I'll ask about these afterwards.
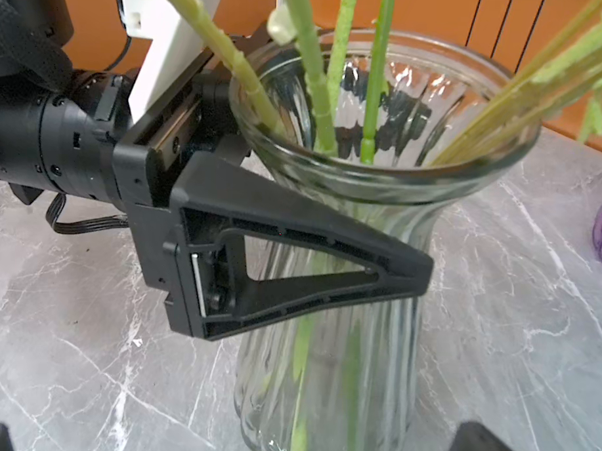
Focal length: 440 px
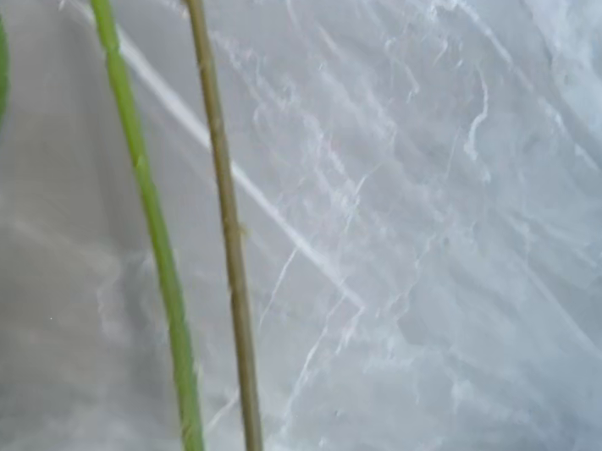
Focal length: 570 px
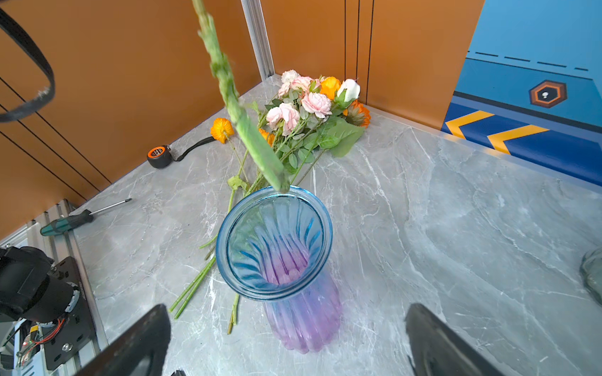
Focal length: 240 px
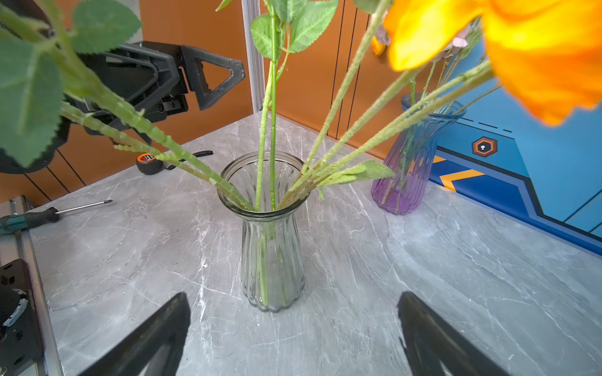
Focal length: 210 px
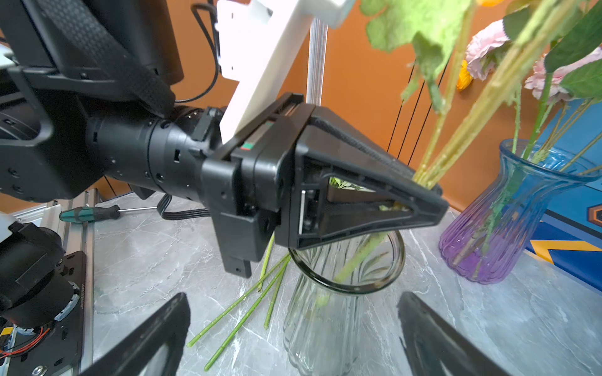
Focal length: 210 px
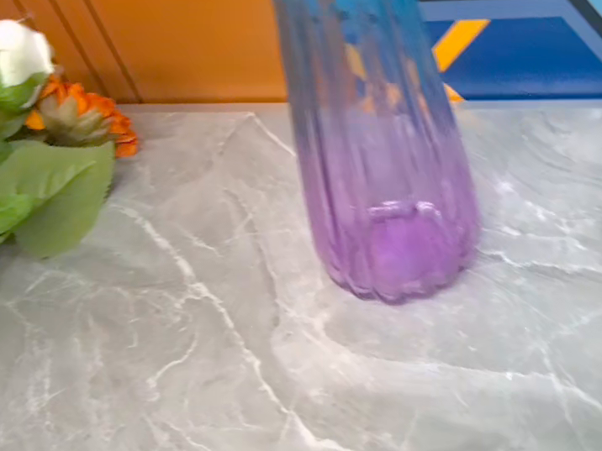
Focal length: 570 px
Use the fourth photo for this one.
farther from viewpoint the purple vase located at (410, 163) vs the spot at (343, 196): the spot at (343, 196)
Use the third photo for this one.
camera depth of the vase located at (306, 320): 11 inches
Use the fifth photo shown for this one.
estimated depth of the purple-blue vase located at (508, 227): 13 inches
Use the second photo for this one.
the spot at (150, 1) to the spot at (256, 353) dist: 4 inches
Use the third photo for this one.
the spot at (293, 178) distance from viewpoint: 21 inches
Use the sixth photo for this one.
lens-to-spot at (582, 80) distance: 18 inches
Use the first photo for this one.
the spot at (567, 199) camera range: 19 inches
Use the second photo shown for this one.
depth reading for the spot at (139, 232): 6 inches
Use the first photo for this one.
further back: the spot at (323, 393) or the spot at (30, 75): the spot at (323, 393)
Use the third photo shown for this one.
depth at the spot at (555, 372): 12 inches
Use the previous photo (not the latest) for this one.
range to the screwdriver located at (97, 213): 18 inches
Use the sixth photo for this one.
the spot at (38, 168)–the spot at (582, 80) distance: 17 inches
